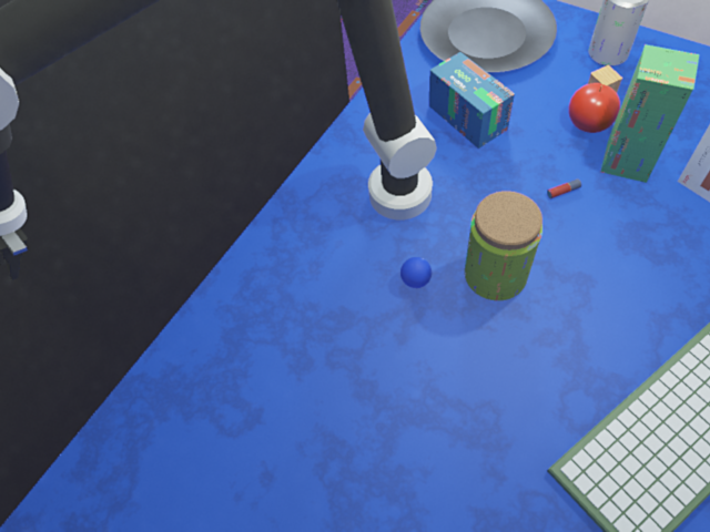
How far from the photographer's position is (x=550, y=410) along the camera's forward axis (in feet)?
2.550

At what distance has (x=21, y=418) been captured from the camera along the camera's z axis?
1156mm

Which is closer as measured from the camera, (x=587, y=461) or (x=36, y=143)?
(x=587, y=461)

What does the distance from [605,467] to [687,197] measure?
43.3 centimetres

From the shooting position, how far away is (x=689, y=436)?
2.404 feet

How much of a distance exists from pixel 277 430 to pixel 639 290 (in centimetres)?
50.9

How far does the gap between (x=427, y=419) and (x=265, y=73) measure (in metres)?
0.872

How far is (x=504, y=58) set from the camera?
1.092 m

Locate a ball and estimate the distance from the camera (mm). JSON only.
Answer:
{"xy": [416, 273], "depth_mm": 846}

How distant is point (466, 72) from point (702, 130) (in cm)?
37.9

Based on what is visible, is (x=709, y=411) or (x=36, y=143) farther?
(x=36, y=143)

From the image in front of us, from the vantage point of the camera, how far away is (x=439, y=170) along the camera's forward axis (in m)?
0.984

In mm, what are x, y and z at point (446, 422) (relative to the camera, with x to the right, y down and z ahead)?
(112, 191, 779)

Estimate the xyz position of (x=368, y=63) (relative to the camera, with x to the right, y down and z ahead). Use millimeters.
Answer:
(15, -222, 701)

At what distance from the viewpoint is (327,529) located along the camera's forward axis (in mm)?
726

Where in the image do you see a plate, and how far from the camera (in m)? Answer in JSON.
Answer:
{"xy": [489, 31], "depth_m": 1.133}

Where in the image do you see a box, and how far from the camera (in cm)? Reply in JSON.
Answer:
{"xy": [469, 100], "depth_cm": 94.9}

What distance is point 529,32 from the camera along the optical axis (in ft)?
3.680

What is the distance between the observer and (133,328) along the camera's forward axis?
4.381 feet
